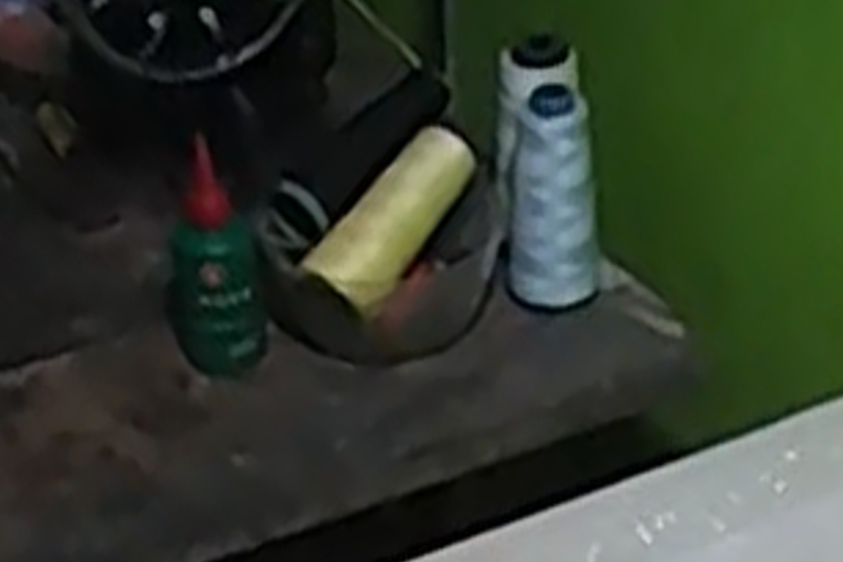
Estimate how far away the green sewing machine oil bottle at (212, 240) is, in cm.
99.1
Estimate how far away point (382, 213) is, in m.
0.991
